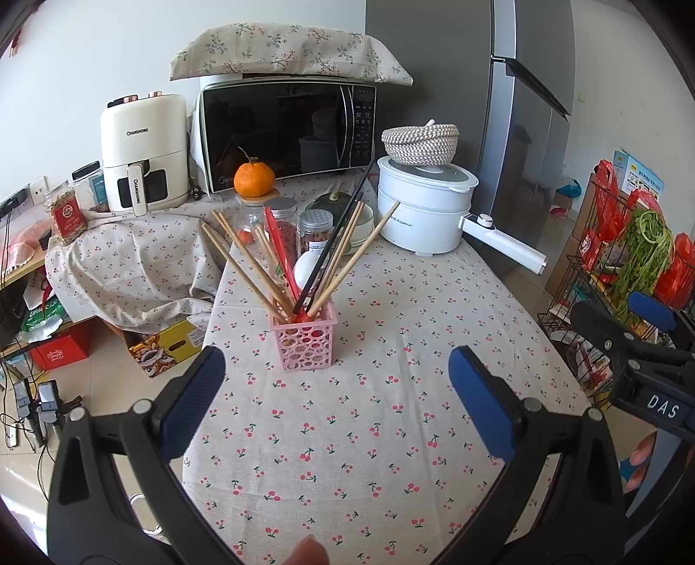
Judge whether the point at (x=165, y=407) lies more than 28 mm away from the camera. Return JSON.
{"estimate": true}
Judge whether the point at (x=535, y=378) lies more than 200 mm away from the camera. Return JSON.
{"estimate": true}
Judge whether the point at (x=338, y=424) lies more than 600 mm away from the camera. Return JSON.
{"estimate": false}
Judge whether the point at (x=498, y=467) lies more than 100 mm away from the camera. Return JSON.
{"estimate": true}
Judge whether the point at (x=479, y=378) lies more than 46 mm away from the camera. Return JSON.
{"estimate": true}
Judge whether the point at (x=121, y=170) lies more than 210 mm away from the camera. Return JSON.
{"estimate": true}
